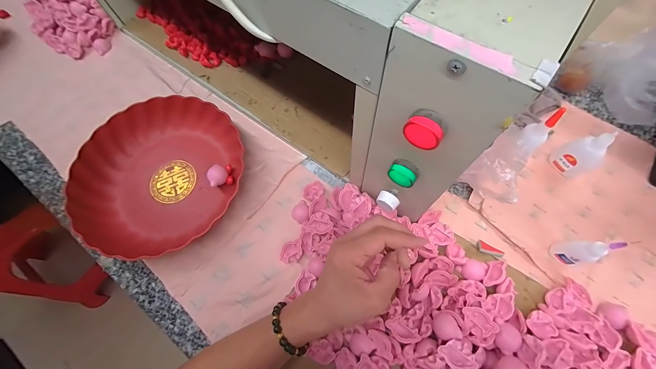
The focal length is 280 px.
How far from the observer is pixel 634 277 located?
36.9 centimetres

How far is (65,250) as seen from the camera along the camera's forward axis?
3.998 feet

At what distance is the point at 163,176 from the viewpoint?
448mm

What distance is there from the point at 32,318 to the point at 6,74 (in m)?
1.155

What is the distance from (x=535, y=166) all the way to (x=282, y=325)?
0.422m

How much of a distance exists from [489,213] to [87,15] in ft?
2.684

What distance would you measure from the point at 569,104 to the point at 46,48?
983 millimetres

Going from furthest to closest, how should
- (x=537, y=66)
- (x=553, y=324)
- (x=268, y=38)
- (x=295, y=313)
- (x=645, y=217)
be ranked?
(x=645, y=217), (x=553, y=324), (x=295, y=313), (x=268, y=38), (x=537, y=66)

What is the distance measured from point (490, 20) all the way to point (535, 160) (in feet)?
1.172

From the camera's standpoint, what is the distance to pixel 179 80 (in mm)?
527

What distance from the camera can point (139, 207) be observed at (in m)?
0.431

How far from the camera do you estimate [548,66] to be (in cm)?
14.4

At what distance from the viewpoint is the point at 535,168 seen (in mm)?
425

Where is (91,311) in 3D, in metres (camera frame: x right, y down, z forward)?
(-1.118, 0.603, 1.339)

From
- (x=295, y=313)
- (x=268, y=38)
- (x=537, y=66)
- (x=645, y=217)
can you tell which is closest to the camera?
(x=537, y=66)

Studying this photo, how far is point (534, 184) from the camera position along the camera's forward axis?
416 mm

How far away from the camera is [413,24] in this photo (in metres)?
0.158

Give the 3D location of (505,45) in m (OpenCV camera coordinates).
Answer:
(0.096, -0.075, 0.152)

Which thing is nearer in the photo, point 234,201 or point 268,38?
point 268,38

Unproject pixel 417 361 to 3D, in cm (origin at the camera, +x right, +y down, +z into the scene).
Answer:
(10.1, 20.0, 31.9)

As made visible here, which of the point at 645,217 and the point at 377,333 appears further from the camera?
the point at 645,217

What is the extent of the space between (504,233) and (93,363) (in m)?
1.848

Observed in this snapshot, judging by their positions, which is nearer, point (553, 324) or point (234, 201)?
point (553, 324)
